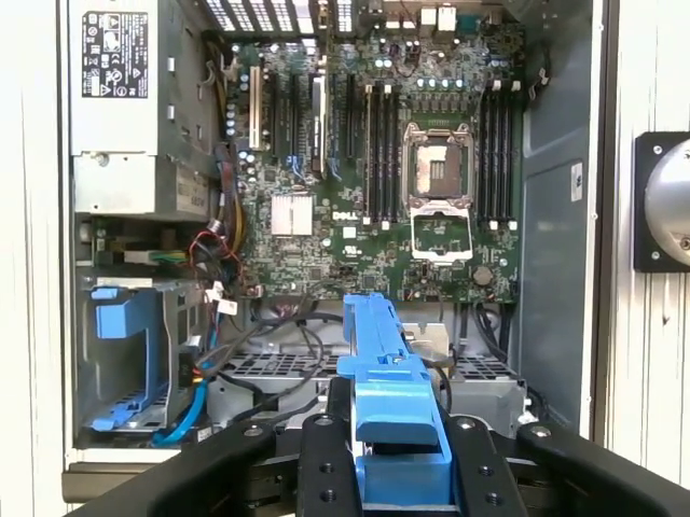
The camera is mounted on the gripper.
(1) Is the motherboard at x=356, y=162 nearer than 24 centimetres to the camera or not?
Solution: no
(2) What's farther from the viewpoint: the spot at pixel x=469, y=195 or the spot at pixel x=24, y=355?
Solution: The farther one is the spot at pixel x=469, y=195.
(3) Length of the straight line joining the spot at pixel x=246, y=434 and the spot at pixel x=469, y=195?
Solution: ~41.3 centimetres
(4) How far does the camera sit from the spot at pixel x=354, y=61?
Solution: It's 46.7 centimetres away.
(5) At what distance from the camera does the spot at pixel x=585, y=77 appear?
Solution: It's 33.6 centimetres away.
